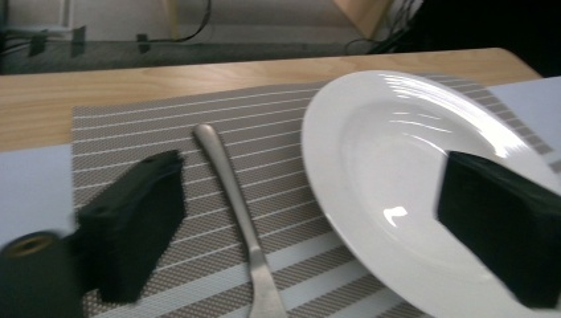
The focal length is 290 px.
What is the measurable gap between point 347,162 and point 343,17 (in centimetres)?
196.8

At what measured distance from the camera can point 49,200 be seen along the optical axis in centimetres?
16.9

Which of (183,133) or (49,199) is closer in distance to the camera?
(49,199)

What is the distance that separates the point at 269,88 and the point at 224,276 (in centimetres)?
17.5

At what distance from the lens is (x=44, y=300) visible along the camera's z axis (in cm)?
4.6

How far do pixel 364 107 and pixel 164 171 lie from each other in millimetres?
197

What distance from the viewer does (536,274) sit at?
0.065 meters

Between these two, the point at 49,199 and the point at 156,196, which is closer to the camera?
the point at 156,196

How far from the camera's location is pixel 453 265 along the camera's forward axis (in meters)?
0.187

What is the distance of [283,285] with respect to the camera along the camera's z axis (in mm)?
170

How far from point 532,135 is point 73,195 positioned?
0.443 m

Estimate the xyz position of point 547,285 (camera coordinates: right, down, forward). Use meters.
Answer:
(0.060, 0.028, 0.064)

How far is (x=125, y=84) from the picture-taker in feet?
0.839

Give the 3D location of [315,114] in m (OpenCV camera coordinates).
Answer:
(0.026, -0.033, 0.211)

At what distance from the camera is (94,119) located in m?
0.212

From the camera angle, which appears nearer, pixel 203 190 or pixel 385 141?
pixel 203 190

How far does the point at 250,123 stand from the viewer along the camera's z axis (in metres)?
0.241

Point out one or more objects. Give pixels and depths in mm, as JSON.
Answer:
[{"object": "knife", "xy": [240, 219], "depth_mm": 187}]
